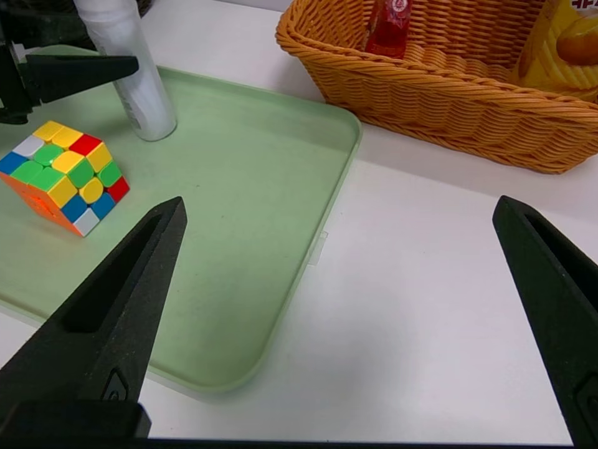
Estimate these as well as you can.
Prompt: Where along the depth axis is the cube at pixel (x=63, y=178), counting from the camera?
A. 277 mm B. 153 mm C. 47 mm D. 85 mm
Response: A

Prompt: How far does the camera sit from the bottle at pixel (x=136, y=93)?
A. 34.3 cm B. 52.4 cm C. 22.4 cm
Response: A

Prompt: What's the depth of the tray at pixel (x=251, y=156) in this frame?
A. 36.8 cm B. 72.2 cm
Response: A

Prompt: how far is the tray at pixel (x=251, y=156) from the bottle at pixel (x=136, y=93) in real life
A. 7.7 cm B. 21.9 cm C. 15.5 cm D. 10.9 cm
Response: D

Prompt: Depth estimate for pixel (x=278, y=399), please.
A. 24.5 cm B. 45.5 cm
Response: A

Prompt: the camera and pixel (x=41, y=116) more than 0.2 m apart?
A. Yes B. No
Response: A

